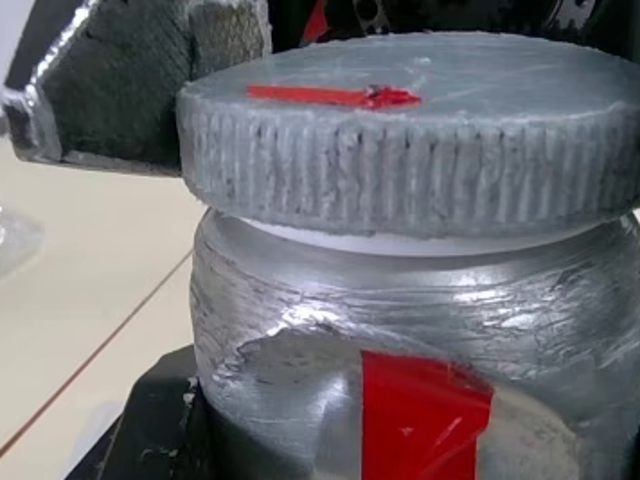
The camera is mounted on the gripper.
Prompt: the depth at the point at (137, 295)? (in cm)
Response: Looks like 39.7 cm.

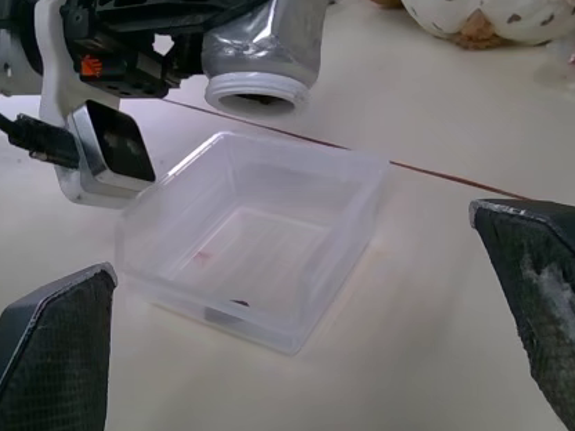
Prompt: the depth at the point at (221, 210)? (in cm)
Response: Looks like 29.5 cm.

